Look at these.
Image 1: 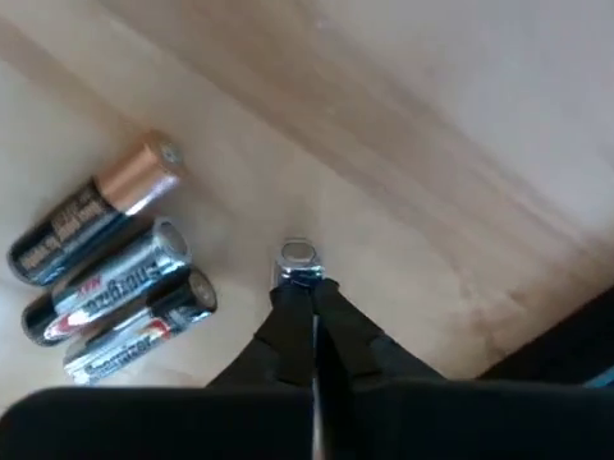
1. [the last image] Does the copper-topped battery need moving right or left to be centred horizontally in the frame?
right
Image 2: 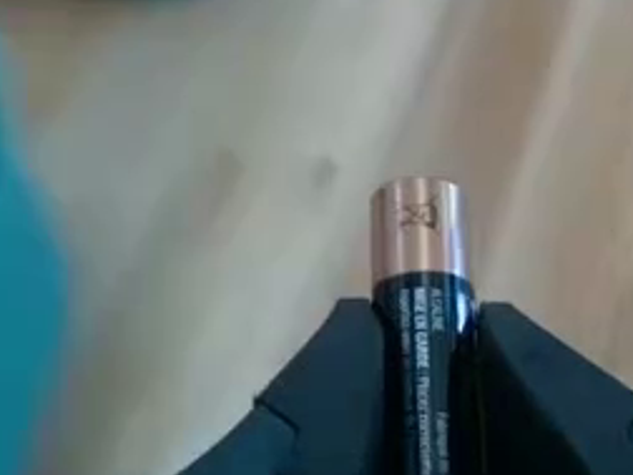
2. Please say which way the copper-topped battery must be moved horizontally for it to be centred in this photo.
left
